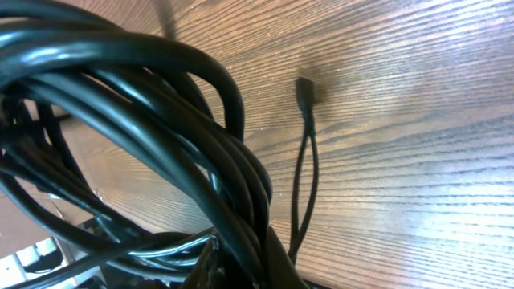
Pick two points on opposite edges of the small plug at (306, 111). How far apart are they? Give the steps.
Real size ≈ 5.6 cm
Edges: (304, 77), (308, 134)
Size in pixels = √((308 − 304)² + (134 − 77)²) = 57 px
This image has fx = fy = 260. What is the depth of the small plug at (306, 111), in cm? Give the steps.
Distance from the camera = focal length × real size ÷ size in pixels = 260 × 5.6 ÷ 57 = 25.5 cm
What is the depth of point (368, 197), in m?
0.246
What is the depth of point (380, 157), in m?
0.227
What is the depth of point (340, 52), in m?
0.220
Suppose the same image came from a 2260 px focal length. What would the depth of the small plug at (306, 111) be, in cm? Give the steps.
Distance from the camera = focal length × real size ÷ size in pixels = 2260 × 5.6 ÷ 57 = 222.0 cm
